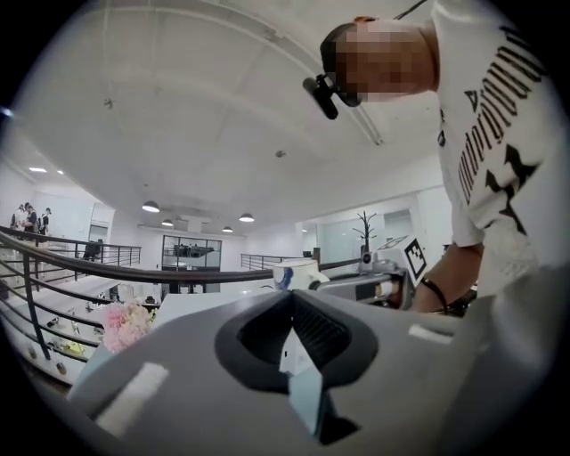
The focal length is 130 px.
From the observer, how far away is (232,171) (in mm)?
3807

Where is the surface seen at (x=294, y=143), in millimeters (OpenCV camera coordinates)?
(158, -1936, 2819)

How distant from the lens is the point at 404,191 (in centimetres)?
204.5

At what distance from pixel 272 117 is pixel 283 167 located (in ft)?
5.52

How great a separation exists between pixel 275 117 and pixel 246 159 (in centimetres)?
155.4

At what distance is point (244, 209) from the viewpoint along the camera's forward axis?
5.88 meters

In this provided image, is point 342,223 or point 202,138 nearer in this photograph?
point 202,138

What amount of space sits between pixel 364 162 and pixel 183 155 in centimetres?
458.1

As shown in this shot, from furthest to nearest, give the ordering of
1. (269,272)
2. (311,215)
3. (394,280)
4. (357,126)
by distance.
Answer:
(311,215), (357,126), (269,272), (394,280)

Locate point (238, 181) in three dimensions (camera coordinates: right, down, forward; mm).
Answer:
(-1690, -1582, 4328)

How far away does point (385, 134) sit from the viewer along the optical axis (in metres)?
2.08

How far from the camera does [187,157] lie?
9.600 ft

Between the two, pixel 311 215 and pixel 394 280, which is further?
pixel 311 215

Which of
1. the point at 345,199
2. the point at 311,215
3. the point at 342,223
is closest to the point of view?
the point at 345,199

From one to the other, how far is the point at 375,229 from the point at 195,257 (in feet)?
25.28

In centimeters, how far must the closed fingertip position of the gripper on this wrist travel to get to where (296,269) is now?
10.5

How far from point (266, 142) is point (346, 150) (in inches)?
77.36

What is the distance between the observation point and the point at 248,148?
2957 millimetres

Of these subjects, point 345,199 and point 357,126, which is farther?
point 345,199

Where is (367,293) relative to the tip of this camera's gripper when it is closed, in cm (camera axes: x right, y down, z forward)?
(10.0, 3.7, 4.6)

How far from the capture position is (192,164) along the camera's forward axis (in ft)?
10.60

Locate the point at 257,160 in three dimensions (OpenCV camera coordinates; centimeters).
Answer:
(-81.6, -183.2, 343.1)

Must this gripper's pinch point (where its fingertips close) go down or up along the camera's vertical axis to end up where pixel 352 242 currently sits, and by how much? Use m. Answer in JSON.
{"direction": "down", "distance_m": 0.503}

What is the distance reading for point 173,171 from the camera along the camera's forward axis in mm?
3266

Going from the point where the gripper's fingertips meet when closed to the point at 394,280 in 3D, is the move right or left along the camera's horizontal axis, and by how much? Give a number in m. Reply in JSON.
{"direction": "right", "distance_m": 0.157}

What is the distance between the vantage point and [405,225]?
12.333 feet

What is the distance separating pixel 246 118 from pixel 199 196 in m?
3.93
